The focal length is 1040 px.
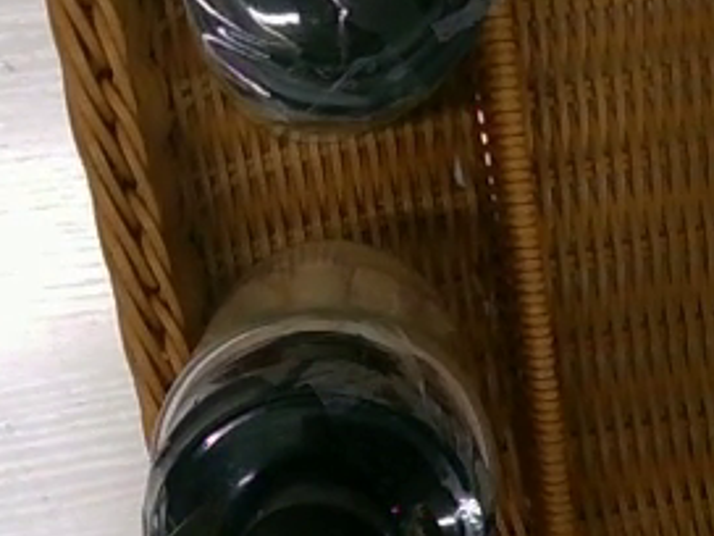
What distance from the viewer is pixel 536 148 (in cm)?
31.7

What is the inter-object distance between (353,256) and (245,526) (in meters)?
0.12

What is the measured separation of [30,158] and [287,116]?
0.445 ft

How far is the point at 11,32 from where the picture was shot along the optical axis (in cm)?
31.3

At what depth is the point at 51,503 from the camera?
326 mm

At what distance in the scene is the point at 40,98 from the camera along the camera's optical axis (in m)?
0.32

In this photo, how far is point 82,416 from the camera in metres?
0.32

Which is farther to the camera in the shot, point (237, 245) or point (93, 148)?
point (237, 245)

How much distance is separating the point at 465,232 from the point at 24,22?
5.68 inches

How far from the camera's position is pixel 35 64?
1.031 ft

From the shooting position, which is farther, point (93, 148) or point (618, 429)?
point (618, 429)

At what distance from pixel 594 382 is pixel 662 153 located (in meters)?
0.07

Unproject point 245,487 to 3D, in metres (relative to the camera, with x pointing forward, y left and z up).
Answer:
(0.153, 0.017, -0.033)

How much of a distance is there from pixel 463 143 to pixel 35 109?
0.420ft

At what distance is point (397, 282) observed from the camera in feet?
0.77

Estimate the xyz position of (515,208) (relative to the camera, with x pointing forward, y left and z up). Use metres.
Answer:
(0.266, -0.040, 0.014)

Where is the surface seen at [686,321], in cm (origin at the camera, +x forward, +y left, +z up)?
(32.4, -10.3, -1.7)

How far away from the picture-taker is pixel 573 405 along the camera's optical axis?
0.33 meters

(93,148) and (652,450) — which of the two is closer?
(93,148)

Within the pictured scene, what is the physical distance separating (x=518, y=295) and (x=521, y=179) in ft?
0.10

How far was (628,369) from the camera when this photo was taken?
327mm
